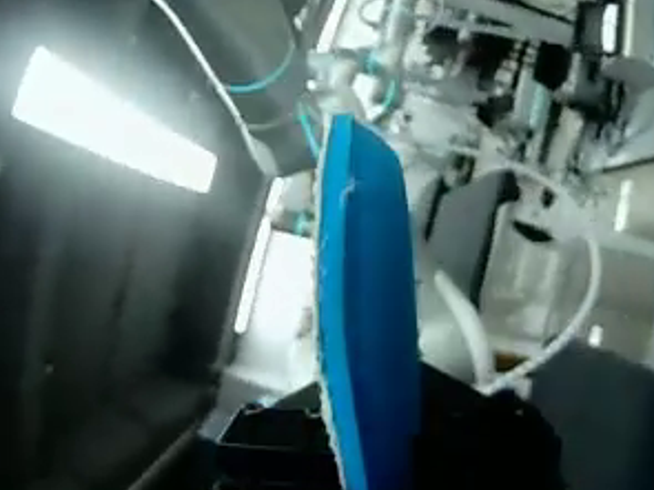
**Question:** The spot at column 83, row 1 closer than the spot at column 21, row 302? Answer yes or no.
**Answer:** Yes.

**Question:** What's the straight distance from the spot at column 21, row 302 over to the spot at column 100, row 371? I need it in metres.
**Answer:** 1.41

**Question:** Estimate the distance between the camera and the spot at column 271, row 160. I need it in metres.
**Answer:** 0.59

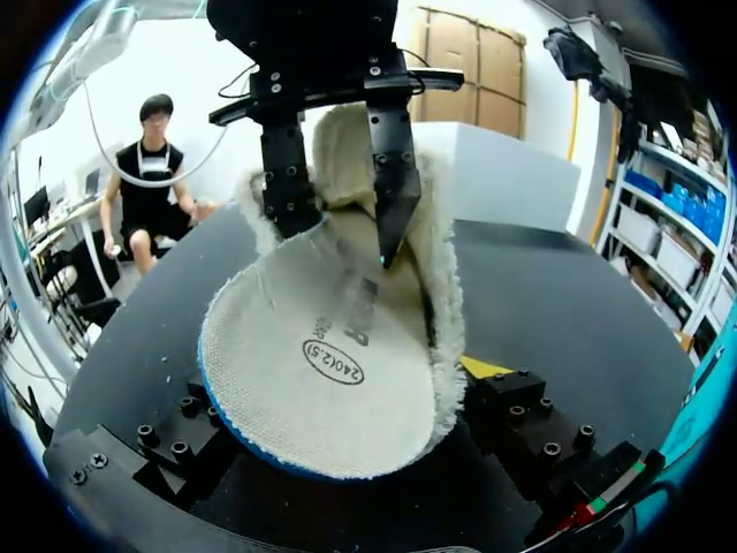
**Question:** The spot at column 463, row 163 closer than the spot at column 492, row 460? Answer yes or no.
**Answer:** No.

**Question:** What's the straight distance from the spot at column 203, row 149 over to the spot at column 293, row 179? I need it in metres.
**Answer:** 1.73

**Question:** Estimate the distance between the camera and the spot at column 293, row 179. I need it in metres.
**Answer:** 0.11

